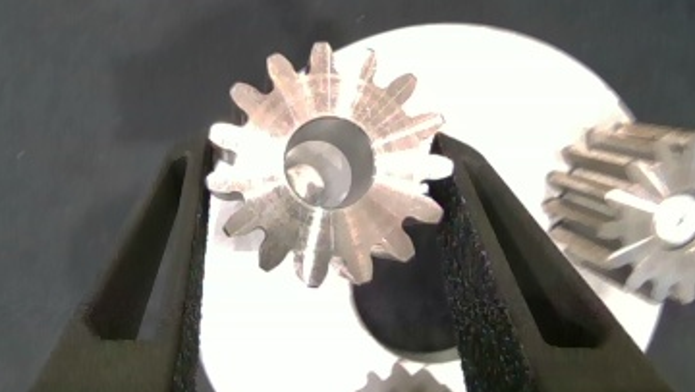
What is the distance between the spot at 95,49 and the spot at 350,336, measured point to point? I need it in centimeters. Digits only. 10.6
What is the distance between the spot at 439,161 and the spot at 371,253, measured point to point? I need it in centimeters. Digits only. 2.0
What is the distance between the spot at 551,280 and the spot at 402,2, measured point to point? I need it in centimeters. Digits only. 10.3
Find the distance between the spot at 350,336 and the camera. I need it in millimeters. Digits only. 181
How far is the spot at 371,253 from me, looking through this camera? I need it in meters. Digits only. 0.113
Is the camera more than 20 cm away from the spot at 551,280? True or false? False.
